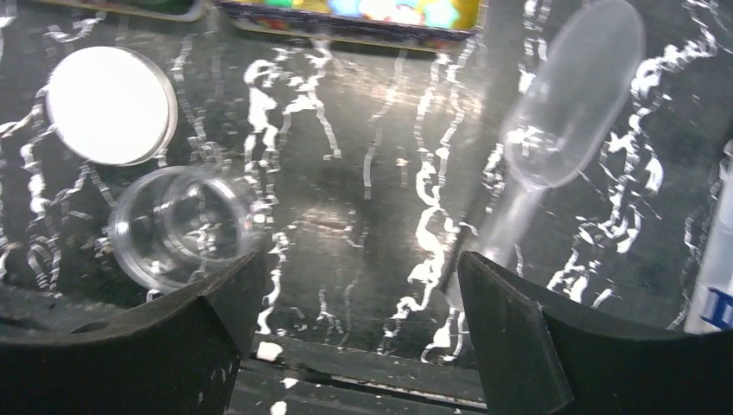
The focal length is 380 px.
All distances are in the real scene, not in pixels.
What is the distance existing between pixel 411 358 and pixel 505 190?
16.1cm

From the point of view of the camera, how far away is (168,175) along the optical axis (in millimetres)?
282

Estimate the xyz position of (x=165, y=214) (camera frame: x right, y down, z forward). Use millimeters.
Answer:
(-159, 3, 293)

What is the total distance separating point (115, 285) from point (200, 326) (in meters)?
0.270

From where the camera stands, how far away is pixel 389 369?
325 millimetres

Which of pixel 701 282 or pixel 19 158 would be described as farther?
pixel 701 282

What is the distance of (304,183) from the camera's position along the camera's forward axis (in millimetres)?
290

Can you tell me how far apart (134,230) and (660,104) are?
0.420 m

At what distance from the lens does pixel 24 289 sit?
30.4cm

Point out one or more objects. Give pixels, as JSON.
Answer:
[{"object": "clear scoop", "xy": [570, 95]}]

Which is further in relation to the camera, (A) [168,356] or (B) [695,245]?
(B) [695,245]

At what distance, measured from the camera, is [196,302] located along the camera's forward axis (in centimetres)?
9.4

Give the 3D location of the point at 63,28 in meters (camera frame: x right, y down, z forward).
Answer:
(-0.218, -0.131, 0.266)

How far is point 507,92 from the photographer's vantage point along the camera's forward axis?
0.917 ft

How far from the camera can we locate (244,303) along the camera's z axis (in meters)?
0.126

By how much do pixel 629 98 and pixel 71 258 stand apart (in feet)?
1.495

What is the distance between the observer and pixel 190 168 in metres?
0.285

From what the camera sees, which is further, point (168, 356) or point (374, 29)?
point (374, 29)
